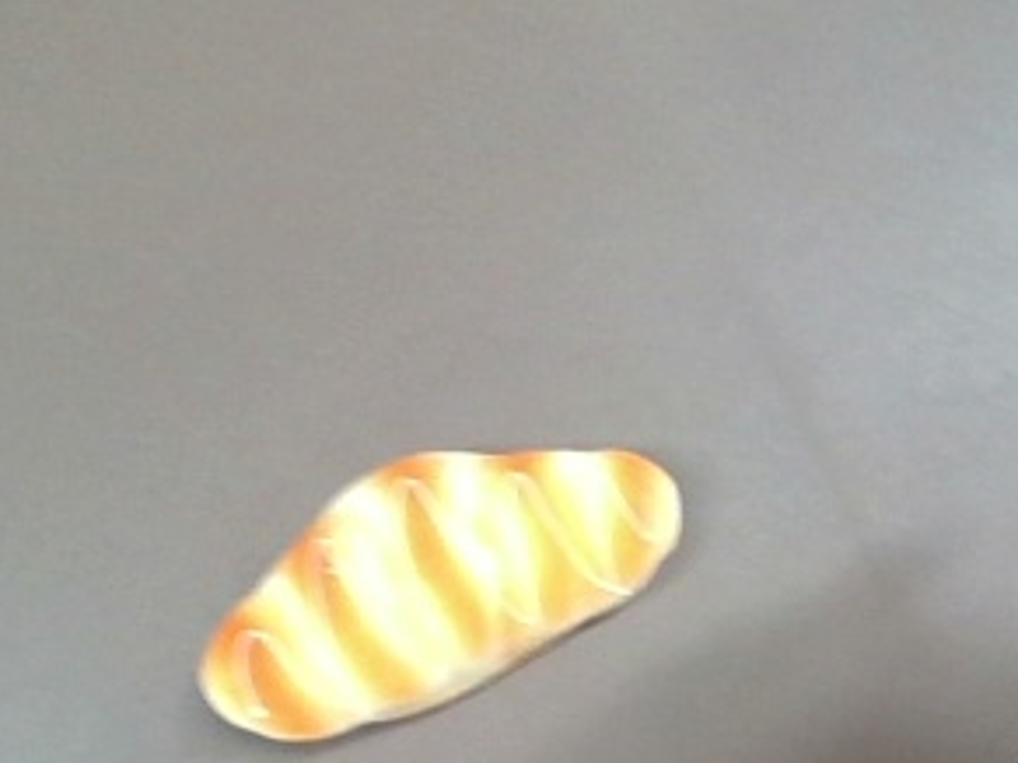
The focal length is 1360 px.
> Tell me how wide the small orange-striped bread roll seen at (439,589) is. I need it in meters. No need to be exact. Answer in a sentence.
The breadth of the small orange-striped bread roll seen at (439,589) is about 0.06 meters.
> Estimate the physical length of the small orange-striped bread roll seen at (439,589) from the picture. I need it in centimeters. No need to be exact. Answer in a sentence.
The object referred to as the small orange-striped bread roll seen at (439,589) is roughly 13 centimeters long.
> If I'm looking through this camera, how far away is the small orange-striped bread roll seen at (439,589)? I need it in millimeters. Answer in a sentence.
The small orange-striped bread roll seen at (439,589) lies at roughly 354 millimeters from the camera.
